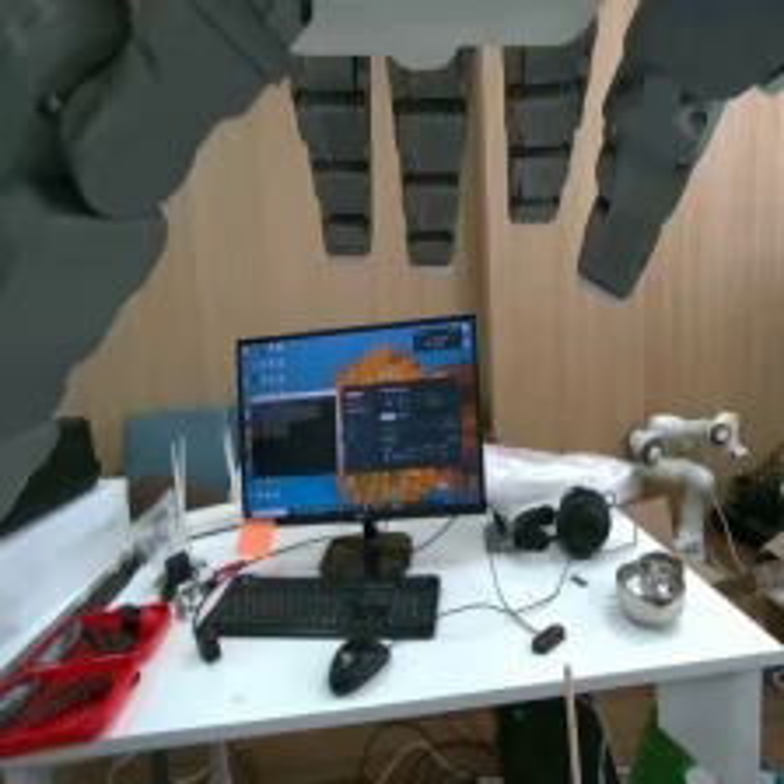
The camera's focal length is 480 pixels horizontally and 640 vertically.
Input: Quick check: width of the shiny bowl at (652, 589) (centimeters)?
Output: 11.0 centimeters
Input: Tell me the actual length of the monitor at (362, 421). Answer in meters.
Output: 0.522 meters
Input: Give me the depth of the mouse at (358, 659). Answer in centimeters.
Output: 73.2 centimeters
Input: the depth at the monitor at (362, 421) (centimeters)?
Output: 105.6 centimeters
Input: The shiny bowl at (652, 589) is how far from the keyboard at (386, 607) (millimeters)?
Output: 457 millimeters
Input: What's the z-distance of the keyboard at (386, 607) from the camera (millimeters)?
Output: 881 millimeters
